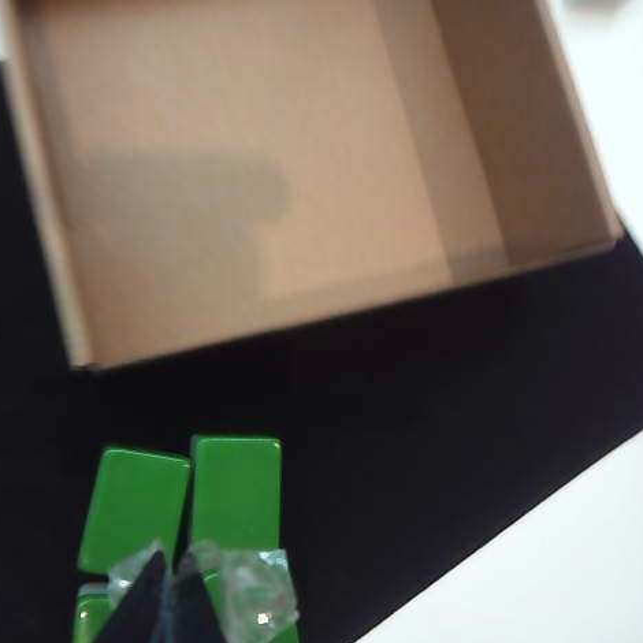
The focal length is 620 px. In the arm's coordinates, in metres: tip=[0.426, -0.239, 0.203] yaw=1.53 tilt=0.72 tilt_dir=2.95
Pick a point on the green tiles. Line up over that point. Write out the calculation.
Green tiles: pixel (234, 494)
Where the gripper would land: (154, 510)
Offset right in the picture ≈ 0.030 m
Offset up in the picture ≈ 0.006 m
Picture right, in the arm's axes = (cos(yaw), sin(yaw)) = (cos(1.53), sin(1.53)) = (0.041, 0.999)
Picture up, in the arm's axes = (-sin(yaw), cos(yaw)) = (-0.999, 0.041)
Move = offset right × picture right + offset up × picture up = 0.030 × (0.041, 0.999) + 0.006 × (-0.999, 0.041) = (-0.005, 0.030) m
New position = tip + move = (0.426, -0.239) + (-0.005, 0.030) = (0.421, -0.209) m
Distance to move = √((-0.005)² + 0.030²) = 0.030 m
Lined up before the move (within 0.02 m)? 0.030 ≥ 0.02, so no
